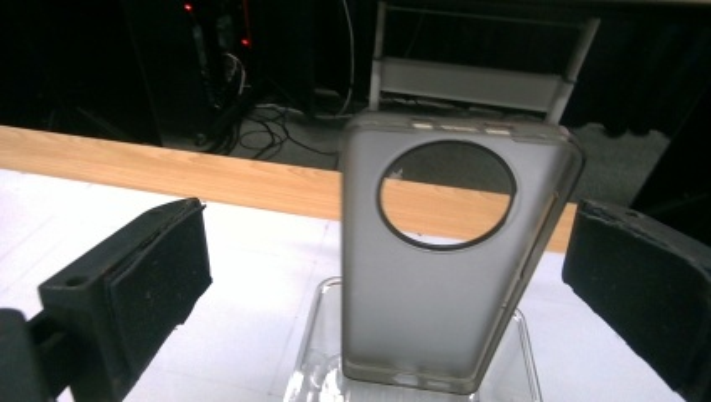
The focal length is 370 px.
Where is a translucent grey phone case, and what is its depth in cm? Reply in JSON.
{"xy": [433, 295], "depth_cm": 17.2}
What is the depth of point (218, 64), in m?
1.70
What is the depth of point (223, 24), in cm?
169.2
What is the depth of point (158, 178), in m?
0.39
